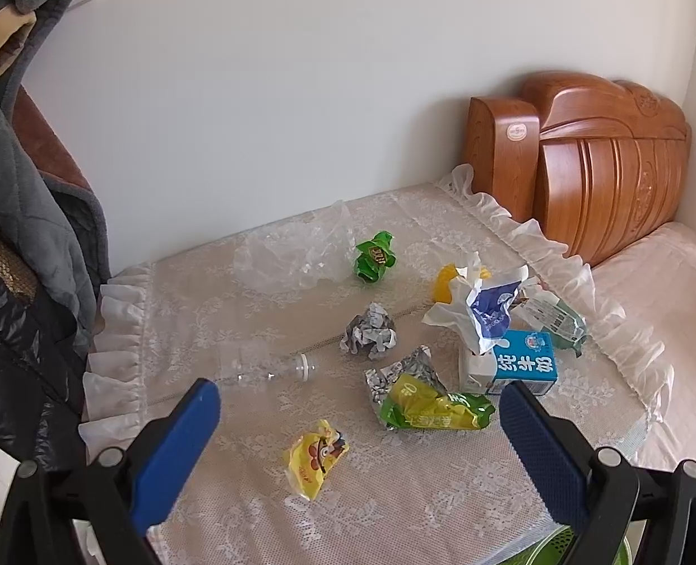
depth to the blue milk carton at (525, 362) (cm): 32.5
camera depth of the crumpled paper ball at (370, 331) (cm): 37.5
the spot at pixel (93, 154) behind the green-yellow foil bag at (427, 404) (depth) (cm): 10.1
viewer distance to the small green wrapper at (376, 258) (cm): 45.7
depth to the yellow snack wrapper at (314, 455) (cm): 28.0
